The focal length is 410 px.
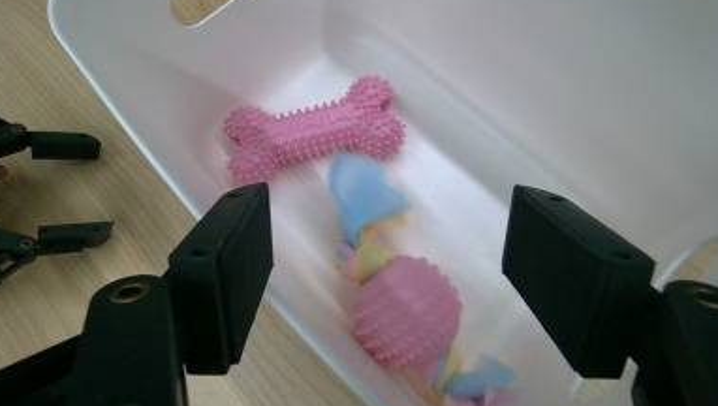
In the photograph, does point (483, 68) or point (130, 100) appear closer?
point (130, 100)

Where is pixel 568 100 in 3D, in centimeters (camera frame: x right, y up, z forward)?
(11.3, 5.5, 22.0)

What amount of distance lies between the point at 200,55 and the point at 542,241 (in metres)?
0.223

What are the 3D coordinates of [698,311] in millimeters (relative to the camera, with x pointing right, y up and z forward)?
(51, -16, 62)

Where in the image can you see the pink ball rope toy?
(406, 322)

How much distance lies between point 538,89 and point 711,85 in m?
0.082

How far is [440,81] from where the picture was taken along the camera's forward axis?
289 millimetres

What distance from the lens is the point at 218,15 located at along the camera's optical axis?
23.0 cm

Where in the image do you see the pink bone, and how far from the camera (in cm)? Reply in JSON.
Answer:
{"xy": [311, 130], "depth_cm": 26.0}

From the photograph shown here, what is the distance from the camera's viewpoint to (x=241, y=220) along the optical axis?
0.083 meters

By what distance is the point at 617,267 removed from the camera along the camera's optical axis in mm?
69

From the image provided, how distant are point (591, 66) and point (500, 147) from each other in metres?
0.083

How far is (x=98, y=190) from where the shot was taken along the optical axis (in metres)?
0.294

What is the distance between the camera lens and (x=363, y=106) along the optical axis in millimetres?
262

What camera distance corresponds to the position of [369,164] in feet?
0.904

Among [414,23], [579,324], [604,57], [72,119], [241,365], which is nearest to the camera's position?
[579,324]

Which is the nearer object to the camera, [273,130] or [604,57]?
[604,57]

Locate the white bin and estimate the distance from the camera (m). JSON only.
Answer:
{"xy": [613, 87], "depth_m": 0.194}

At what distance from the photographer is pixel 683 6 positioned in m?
0.153
